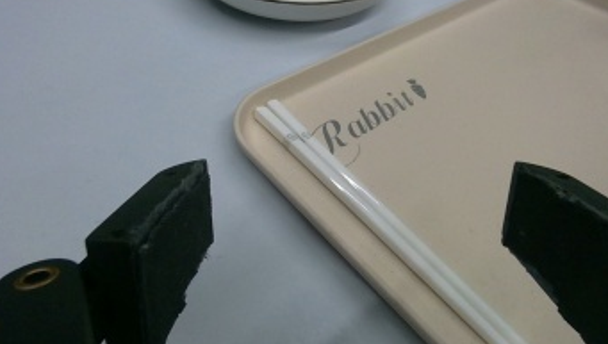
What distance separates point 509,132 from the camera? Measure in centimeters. Maybe 23.3 centimeters.
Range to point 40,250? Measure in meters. The depth is 0.176 meters.
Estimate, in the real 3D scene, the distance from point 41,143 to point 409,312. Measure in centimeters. roughly 20.5 centimeters
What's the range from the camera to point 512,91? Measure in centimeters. Point 512,91 sits about 25.9 centimeters away.
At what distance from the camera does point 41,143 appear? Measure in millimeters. Looks like 214 millimeters.
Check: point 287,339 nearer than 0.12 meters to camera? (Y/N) N
